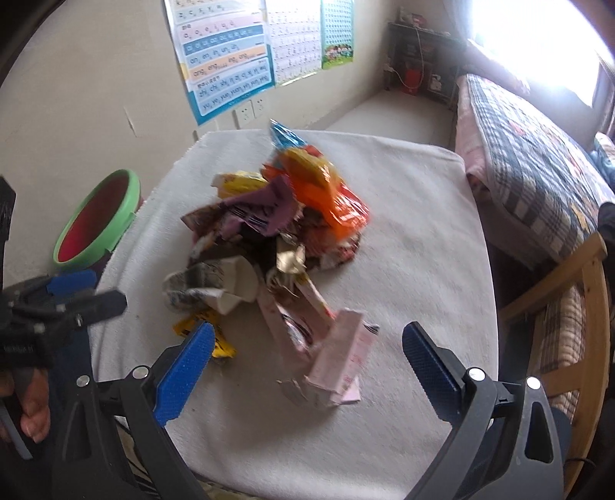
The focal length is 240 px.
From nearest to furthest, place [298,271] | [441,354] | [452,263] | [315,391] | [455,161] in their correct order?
[441,354] < [315,391] < [298,271] < [452,263] < [455,161]

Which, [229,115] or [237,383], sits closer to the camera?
[237,383]

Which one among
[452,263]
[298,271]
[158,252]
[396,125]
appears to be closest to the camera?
[298,271]

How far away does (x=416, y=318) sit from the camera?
21.7cm

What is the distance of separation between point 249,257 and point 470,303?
24.4 centimetres

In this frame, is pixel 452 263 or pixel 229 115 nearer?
pixel 452 263

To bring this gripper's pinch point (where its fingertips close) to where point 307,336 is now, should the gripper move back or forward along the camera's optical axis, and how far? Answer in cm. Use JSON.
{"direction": "forward", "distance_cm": 4.8}

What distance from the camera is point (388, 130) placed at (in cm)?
125.4

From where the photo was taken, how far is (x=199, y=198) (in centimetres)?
32.6

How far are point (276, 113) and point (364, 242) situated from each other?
88.3 centimetres

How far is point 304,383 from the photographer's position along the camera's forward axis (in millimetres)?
140

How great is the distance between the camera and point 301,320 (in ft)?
0.619

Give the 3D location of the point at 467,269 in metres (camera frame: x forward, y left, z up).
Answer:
(0.241, -0.195, -0.012)

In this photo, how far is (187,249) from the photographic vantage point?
0.277 metres

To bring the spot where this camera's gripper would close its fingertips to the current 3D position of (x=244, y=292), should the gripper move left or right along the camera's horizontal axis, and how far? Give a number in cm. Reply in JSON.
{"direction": "left", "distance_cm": 6.0}

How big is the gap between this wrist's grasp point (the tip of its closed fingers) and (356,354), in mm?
49

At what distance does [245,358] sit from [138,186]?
1.170ft

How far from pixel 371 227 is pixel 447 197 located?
14.7cm

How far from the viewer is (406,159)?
1.155ft

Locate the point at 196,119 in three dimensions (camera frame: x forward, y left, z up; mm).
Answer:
(581, 348, 438)

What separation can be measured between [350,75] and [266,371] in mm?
1659

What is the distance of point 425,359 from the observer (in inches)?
3.22

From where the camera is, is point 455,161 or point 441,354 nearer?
point 441,354

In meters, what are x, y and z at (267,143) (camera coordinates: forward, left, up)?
(0.393, 0.074, 0.214)

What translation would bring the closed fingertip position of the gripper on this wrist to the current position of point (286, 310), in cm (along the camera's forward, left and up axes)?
(6.1, 1.9, -0.5)

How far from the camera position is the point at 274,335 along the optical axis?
0.196m

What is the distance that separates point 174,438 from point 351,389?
0.606 ft
